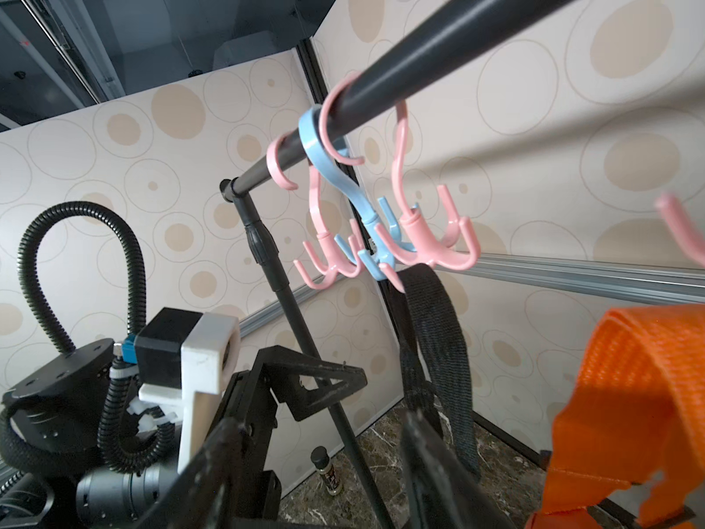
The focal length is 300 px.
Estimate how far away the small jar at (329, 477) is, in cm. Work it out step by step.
Physical span ≈ 11.8 cm
Edges: (315, 448), (337, 494)
Apparent span = √((337 − 315)² + (494 − 448)²) = 51 px
Depth = focal length × physical span / apparent span = 300 × 11.8 / 51 = 69.4 cm
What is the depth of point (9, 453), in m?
0.18
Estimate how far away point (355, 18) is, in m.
0.56
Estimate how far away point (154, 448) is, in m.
0.20
